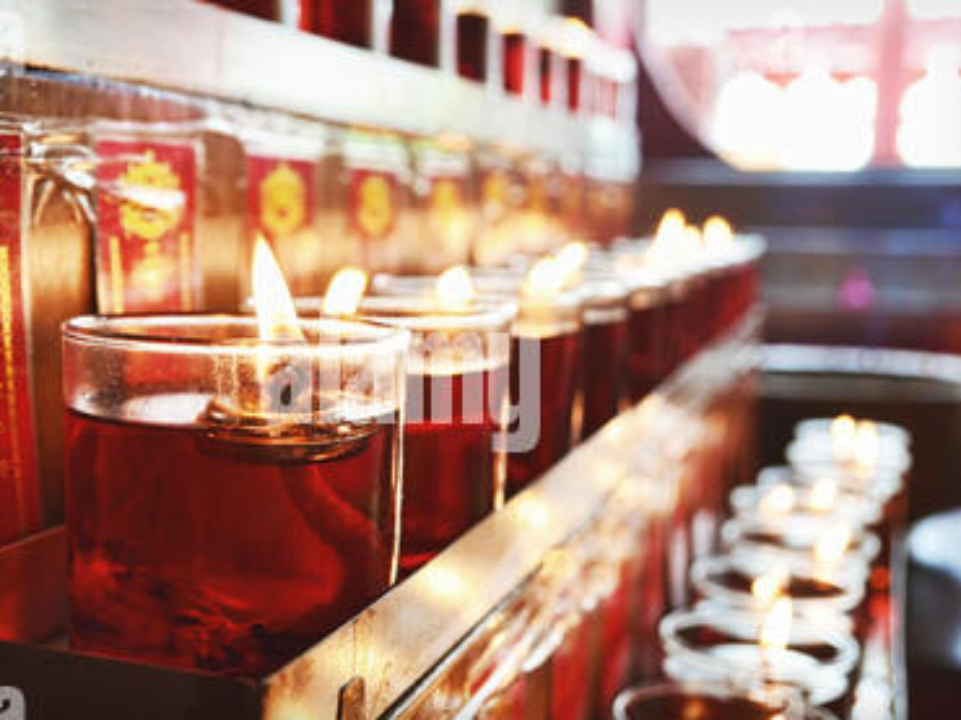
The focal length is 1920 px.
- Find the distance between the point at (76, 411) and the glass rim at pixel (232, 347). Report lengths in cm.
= 4
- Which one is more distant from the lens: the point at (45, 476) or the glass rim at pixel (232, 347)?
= point at (45, 476)
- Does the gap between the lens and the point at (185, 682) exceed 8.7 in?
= Yes
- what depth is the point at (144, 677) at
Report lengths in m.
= 0.37
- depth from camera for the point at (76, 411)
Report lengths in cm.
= 40
